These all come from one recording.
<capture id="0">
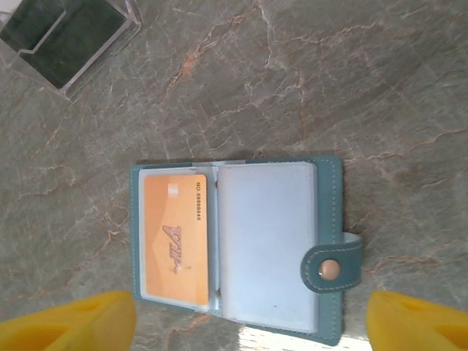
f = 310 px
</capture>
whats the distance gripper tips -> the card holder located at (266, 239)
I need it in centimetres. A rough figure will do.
9 centimeters.

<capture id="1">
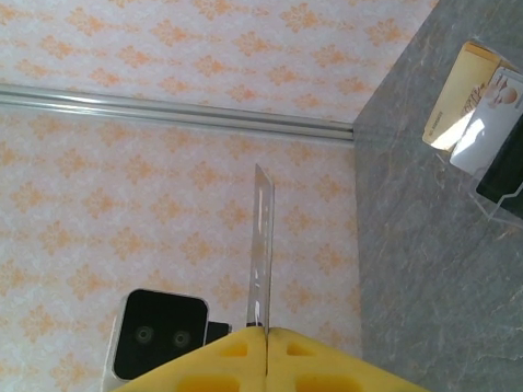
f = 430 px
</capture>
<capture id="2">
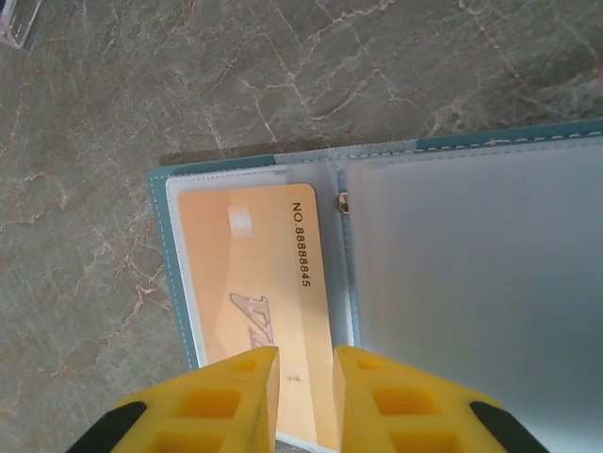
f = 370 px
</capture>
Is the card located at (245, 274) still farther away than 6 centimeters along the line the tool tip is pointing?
No.

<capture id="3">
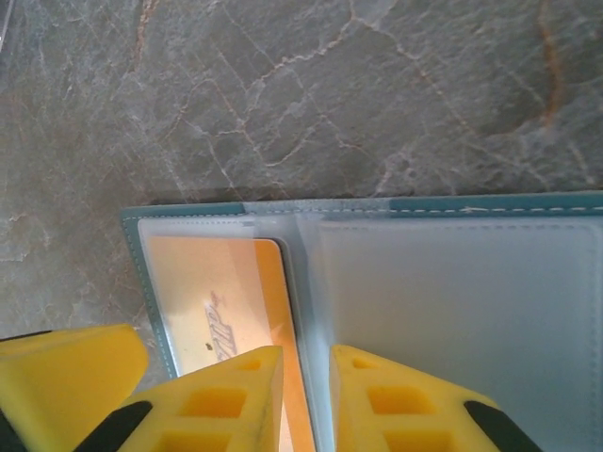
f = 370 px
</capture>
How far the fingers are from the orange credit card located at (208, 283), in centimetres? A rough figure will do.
4 centimeters.

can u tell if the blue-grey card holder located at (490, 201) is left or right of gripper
Right.

